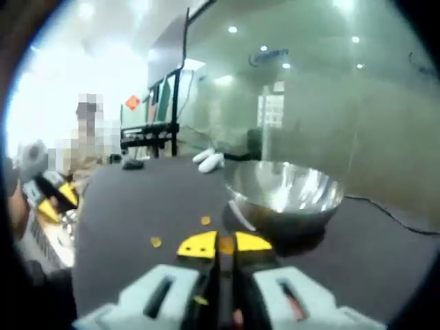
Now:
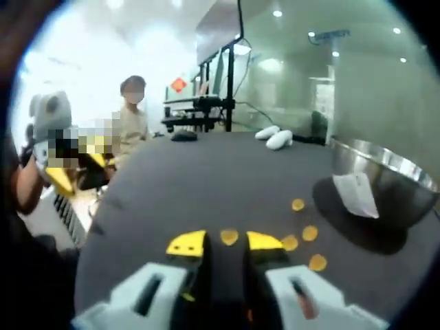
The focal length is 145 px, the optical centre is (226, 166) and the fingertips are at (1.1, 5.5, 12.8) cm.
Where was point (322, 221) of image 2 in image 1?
[223, 232]
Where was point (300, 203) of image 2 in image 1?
[207, 219]
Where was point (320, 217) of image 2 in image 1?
[223, 230]
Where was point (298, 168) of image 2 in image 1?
[219, 190]
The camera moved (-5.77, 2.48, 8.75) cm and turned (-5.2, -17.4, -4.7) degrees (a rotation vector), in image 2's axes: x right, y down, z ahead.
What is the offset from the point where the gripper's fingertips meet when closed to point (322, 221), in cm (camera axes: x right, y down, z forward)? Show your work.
In image 1: (223, 232)
Lens distortion: too large to triangulate
Estimated depth ≈ 13.3 cm
Right of the camera ≈ 11.3 cm
Down from the camera ≈ 6.5 cm
Offset = (right, down, depth) - fingertips = (11.3, 6.5, 13.3) - (1.1, 5.5, 12.8) = (10.2, 1.0, 0.5) cm
Between the fingers? no
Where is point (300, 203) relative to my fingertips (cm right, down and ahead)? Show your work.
In image 1: (207, 219)
Lens distortion: too large to triangulate
Estimated depth ≈ 16.0 cm
Right of the camera ≈ 9.2 cm
Down from the camera ≈ 4.6 cm
Offset = (right, down, depth) - fingertips = (9.2, 4.6, 16.0) - (1.1, 5.5, 12.8) = (8.1, -0.9, 3.2) cm
Between the fingers? no
